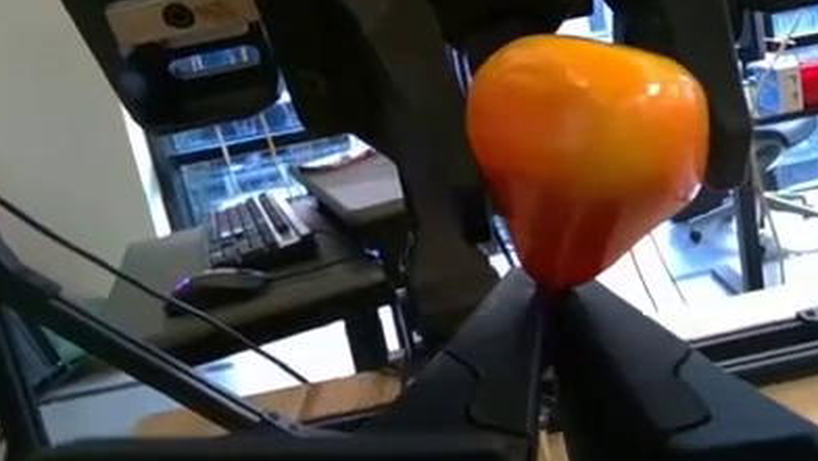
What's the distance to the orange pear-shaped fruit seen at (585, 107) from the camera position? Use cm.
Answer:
7.9
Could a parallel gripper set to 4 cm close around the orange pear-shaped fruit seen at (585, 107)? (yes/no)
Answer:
Yes.
